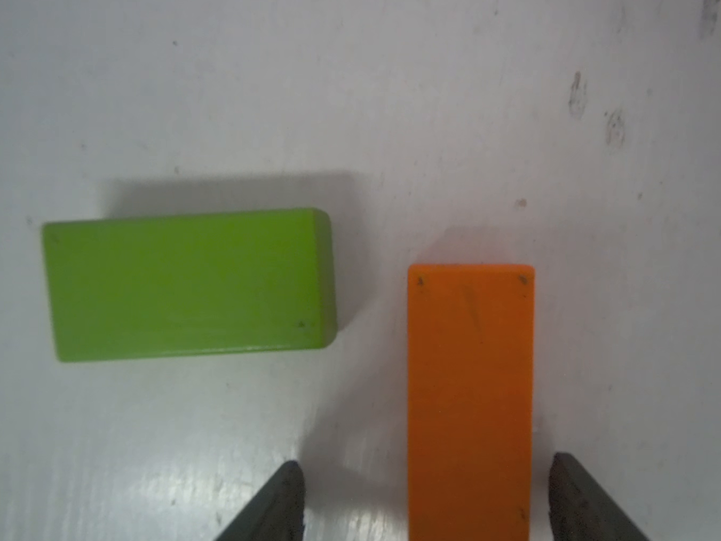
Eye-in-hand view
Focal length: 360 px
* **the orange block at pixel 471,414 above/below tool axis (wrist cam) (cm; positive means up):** 2.6
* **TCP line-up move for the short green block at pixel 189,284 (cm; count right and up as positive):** (-5.0, 5.0)
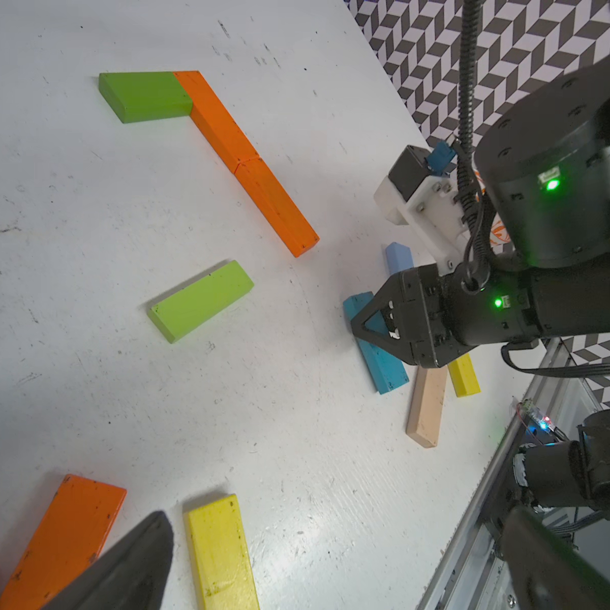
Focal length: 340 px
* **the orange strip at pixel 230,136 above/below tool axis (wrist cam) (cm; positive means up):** 9.1
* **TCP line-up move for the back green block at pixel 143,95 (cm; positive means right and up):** (-14.3, 11.9)
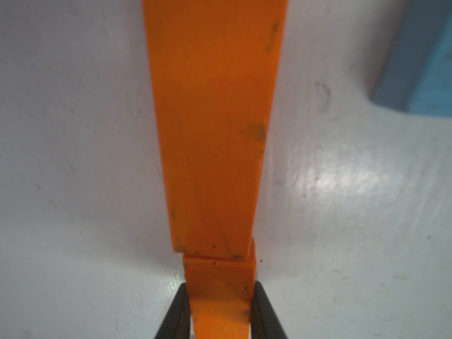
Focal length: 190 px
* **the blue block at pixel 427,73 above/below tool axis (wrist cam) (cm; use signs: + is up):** 8.9
